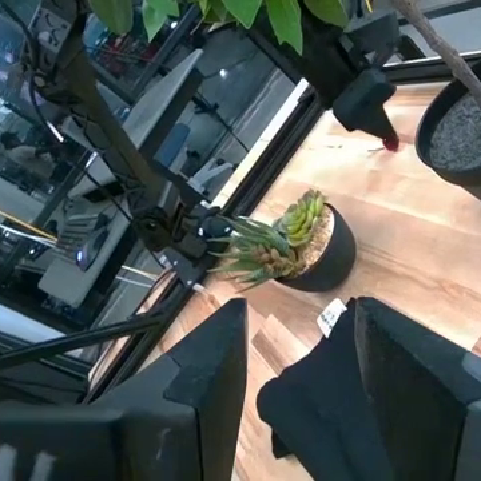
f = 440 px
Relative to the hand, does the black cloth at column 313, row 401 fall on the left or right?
right
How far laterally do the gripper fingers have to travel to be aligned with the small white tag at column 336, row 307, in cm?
right 6.2
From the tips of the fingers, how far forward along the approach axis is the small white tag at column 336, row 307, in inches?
12.1
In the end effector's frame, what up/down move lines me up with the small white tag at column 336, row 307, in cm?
down 17.1
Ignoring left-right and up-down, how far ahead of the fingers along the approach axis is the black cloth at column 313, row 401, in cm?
21.8
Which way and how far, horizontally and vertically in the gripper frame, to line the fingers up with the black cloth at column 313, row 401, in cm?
right 3.1, down 21.6
